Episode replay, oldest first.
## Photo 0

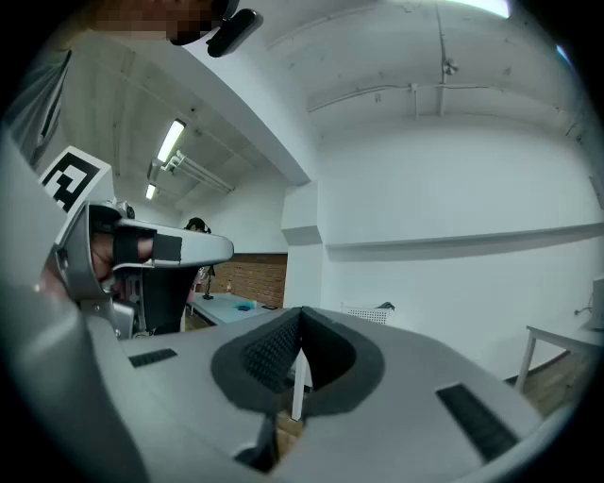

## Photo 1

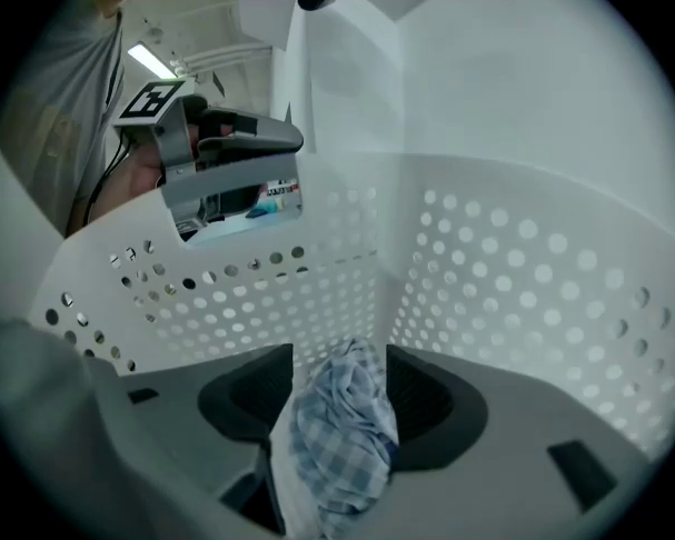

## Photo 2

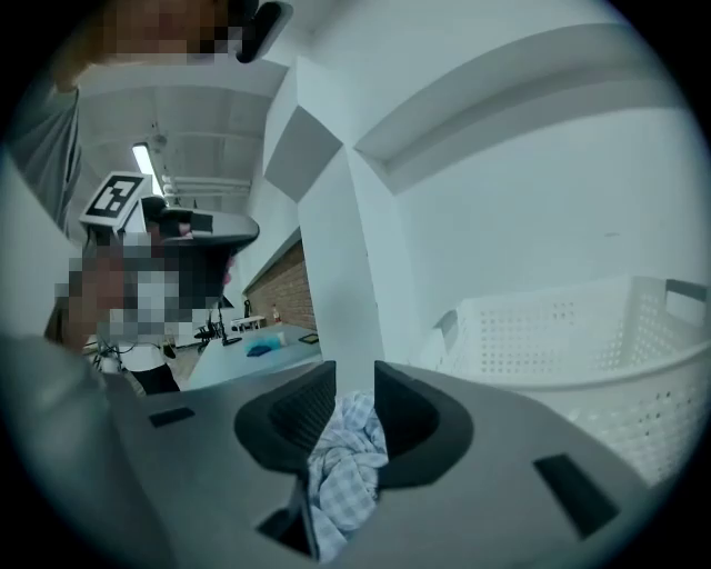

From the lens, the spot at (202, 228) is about 5 inches away.
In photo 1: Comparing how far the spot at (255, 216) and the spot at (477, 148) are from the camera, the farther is the spot at (255, 216).
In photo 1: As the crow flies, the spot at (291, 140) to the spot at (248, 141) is 2 inches.
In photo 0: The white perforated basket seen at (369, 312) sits 29 inches from the camera.
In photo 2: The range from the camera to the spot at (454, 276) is 18 inches.
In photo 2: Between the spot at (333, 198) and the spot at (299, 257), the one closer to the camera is the spot at (333, 198).
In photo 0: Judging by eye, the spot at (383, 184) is 46 inches from the camera.
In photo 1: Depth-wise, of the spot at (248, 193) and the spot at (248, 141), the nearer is the spot at (248, 141).
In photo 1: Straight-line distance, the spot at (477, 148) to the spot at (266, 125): 12 inches.
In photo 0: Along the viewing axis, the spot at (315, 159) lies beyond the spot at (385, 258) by 15 inches.
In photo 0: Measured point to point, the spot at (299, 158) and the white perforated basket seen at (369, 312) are 53 inches apart.
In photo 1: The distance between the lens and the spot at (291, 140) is 6 inches.
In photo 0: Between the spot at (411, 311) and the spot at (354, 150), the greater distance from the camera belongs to the spot at (354, 150).
